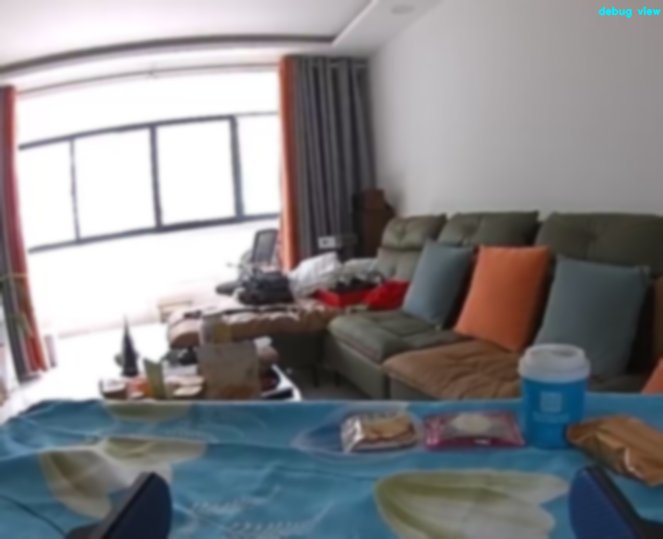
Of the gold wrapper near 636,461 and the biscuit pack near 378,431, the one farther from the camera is the biscuit pack.
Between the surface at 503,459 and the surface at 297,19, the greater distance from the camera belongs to the surface at 297,19.
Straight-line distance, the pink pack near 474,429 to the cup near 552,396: 7.0 cm.
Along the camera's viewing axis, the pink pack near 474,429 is 35.0 cm out.
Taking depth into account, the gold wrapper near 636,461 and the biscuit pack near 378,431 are 19.0 cm apart.
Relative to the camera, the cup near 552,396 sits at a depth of 31.0 cm.
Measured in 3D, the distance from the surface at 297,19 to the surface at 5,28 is 185.0 cm.
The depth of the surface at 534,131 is 199.3 cm.
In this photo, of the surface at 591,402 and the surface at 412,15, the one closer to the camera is the surface at 591,402.
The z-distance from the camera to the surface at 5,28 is 215.2 cm.
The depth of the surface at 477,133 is 241.6 cm.
